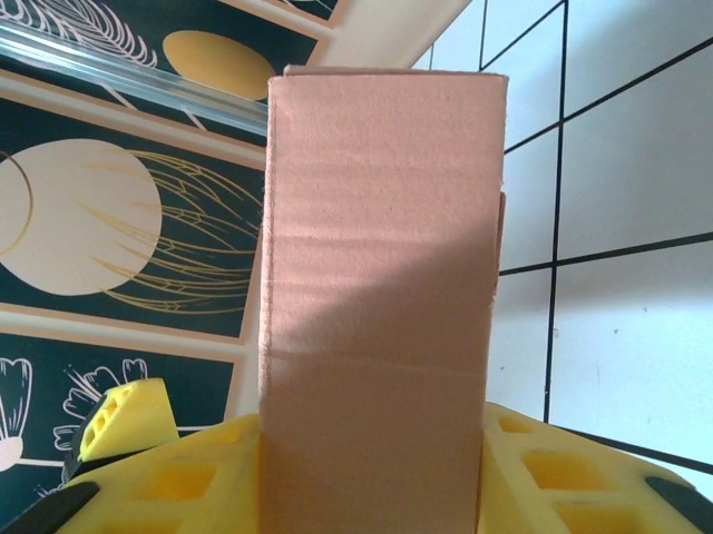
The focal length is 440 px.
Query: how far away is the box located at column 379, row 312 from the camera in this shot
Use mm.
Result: 78
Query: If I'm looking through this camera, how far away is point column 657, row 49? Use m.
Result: 0.241
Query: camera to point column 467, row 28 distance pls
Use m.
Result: 0.447
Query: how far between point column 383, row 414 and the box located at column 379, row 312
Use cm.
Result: 1.9
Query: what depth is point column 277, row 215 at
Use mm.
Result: 79
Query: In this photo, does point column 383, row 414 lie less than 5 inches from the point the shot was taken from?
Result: Yes
